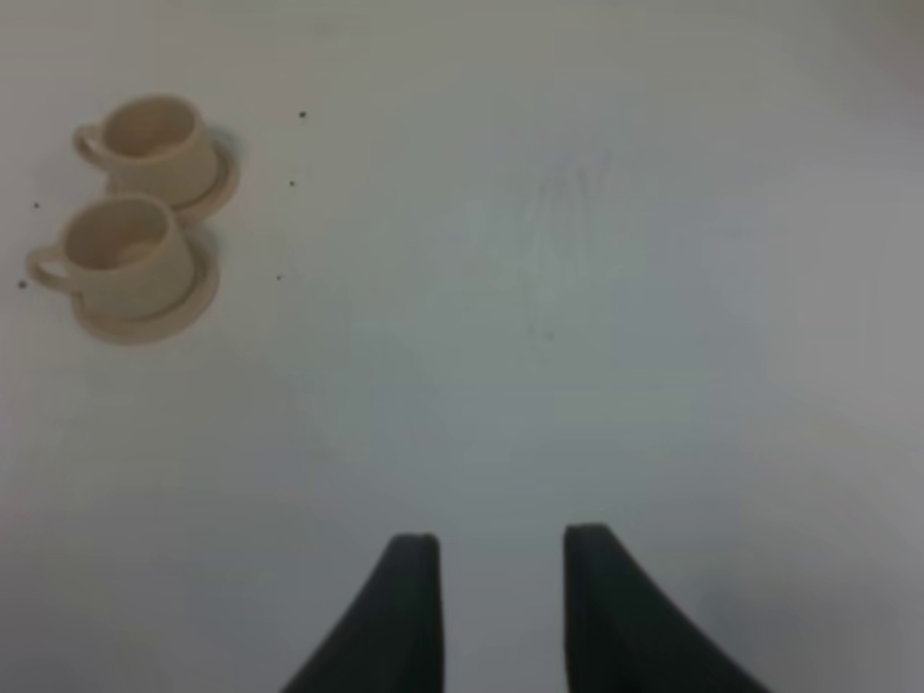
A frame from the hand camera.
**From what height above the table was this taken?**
35.3 cm

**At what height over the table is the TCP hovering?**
23.7 cm

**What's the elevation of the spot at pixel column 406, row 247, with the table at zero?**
0.0 cm

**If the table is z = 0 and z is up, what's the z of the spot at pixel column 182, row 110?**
4.2 cm

